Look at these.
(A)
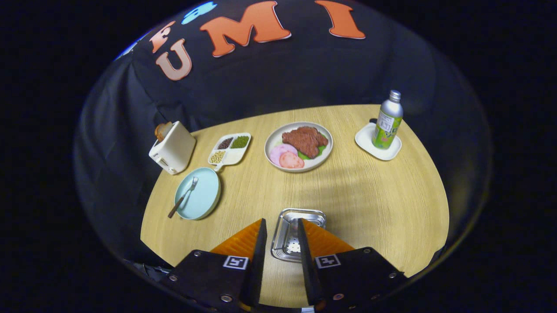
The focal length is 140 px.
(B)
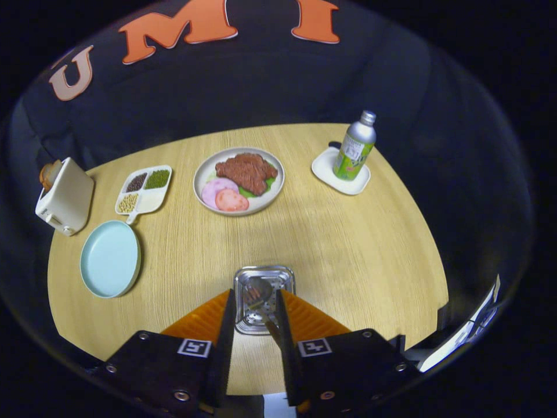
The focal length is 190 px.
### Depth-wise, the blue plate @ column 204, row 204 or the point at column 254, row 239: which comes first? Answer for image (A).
point at column 254, row 239

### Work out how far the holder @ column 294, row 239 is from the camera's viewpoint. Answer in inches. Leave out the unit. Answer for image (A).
9.4

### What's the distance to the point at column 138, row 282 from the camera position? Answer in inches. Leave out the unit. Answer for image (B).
11.1

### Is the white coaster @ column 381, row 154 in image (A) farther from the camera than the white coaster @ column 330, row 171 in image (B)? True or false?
false

